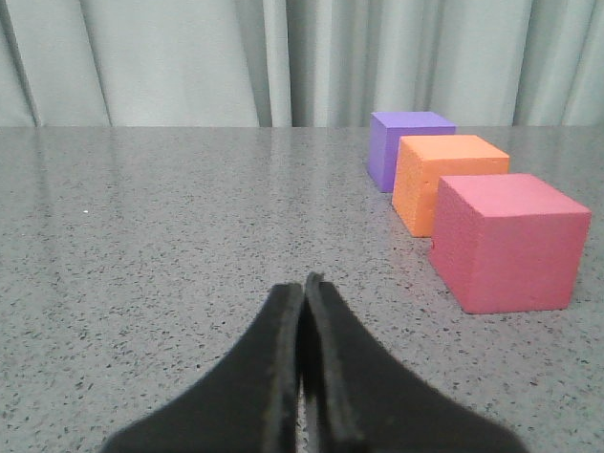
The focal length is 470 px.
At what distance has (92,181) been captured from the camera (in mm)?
442

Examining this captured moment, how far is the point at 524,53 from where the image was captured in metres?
0.621

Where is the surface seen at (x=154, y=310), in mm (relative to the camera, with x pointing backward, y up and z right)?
(-261, -46, -81)

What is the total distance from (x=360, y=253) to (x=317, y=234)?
39 mm

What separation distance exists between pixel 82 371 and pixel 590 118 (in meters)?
0.700

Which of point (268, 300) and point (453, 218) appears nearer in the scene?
point (268, 300)

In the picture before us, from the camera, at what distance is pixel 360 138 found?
586 mm

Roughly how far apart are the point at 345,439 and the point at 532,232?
0.211 meters

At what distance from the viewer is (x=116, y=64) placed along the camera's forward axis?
599 millimetres

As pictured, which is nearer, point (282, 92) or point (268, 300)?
point (268, 300)

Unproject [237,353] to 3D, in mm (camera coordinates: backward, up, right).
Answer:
(-85, -22, -11)

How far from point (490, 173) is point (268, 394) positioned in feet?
0.962

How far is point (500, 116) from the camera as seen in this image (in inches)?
25.38

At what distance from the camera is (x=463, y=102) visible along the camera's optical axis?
64.6cm

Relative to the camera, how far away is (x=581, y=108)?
644mm

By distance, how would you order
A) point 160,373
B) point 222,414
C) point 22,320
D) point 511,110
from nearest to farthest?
point 222,414 → point 160,373 → point 22,320 → point 511,110

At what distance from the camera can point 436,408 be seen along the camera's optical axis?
2.65 inches

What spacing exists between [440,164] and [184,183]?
0.235m

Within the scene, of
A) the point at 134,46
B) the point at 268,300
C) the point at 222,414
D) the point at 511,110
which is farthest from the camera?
the point at 511,110

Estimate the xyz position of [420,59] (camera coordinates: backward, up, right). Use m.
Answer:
(-0.639, 0.230, 0.164)

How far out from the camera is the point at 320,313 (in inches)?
3.99

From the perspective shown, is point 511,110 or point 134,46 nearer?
point 134,46

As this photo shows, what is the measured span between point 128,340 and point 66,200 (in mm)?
212
